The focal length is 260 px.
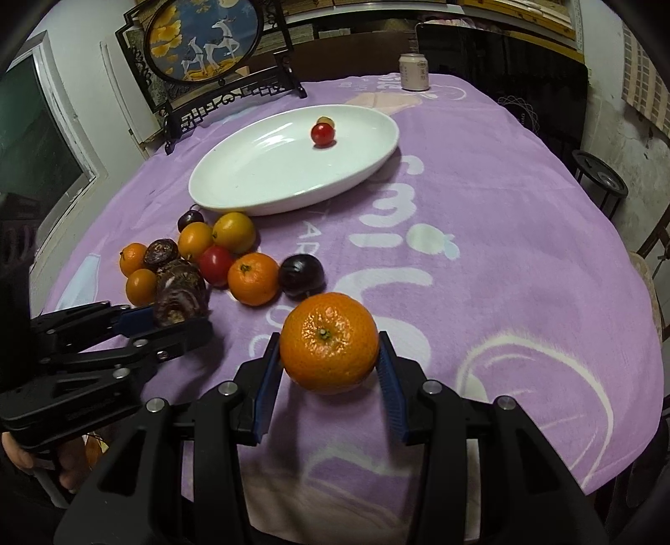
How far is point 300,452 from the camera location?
11.2 cm

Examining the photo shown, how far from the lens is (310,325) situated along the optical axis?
104 millimetres

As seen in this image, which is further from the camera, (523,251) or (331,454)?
(523,251)

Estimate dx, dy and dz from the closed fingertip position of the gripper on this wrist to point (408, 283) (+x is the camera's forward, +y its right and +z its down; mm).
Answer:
(39, 51, -30)

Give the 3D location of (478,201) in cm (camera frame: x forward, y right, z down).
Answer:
(20.2, 13.5, -6.7)

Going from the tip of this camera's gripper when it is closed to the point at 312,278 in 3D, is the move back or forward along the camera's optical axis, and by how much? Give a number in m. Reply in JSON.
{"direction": "forward", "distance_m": 0.037}

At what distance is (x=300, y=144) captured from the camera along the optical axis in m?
0.322

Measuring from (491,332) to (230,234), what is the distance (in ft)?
0.669

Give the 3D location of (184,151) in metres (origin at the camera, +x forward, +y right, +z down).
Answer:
(0.430, -0.308, -0.254)

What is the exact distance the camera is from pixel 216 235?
198 mm

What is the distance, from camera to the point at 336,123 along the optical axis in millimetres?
334

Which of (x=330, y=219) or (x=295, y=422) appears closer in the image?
(x=295, y=422)

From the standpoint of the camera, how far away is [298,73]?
1.011m

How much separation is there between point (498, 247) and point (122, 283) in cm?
38.3

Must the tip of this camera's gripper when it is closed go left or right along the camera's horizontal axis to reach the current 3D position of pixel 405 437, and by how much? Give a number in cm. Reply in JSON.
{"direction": "right", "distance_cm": 2.1}

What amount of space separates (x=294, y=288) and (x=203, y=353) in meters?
0.084

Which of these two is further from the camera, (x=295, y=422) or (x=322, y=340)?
(x=295, y=422)

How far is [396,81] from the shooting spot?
1.727 feet

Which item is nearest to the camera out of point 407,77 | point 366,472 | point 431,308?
point 366,472

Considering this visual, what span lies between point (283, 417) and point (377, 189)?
0.208 metres

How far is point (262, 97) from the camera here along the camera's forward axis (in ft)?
1.869

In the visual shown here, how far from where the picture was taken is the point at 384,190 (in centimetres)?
23.4

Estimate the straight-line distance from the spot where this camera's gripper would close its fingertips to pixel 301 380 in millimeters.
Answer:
32

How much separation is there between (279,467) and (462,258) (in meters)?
0.178

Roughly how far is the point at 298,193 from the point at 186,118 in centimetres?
62.3

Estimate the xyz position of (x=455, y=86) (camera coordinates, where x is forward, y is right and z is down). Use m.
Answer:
(0.444, 0.299, -0.451)

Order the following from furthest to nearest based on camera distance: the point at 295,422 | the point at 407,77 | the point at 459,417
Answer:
1. the point at 407,77
2. the point at 295,422
3. the point at 459,417
